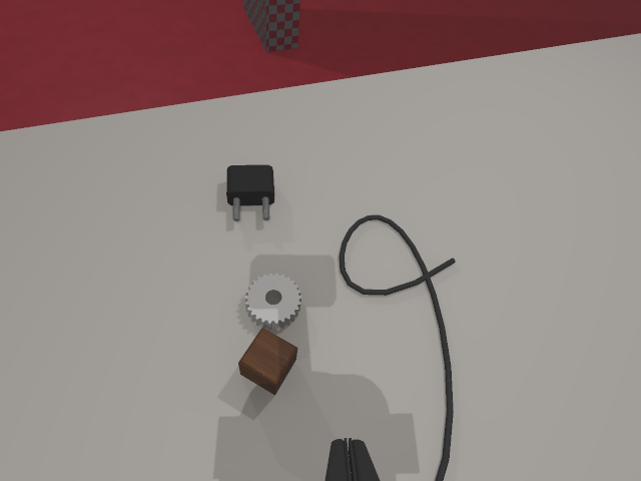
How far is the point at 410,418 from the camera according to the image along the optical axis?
0.215m

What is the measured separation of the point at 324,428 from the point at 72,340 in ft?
0.461

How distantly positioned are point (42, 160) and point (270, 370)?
0.735 feet

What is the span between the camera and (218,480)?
19.2cm

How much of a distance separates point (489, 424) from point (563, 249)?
14.1 centimetres

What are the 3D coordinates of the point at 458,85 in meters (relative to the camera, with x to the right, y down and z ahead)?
(0.129, -0.145, 0.388)

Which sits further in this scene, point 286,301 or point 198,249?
point 198,249

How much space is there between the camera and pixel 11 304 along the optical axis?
0.229m

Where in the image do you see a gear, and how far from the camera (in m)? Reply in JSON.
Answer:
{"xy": [268, 311], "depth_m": 0.231}

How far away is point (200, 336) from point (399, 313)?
0.378ft

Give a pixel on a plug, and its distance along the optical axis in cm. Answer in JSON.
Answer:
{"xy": [250, 187], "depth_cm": 27.2}

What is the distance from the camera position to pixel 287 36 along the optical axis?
1445mm

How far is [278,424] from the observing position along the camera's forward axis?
20.8 centimetres

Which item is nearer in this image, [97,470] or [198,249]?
[97,470]

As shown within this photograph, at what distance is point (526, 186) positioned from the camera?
12.63 inches

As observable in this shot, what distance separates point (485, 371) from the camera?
0.767 ft

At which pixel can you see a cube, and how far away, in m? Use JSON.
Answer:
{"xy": [267, 361], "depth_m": 0.204}

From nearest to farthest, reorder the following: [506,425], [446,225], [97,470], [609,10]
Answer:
1. [97,470]
2. [506,425]
3. [446,225]
4. [609,10]

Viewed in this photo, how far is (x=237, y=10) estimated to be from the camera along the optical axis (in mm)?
1606

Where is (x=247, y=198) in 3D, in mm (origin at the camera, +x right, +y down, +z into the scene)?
(-48, -28, 277)
